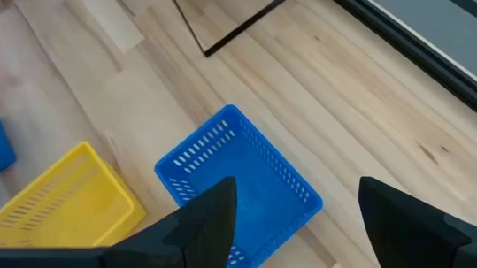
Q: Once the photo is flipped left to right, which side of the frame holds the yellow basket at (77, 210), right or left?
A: Right.
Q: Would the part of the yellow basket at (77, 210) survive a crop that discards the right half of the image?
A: Yes.
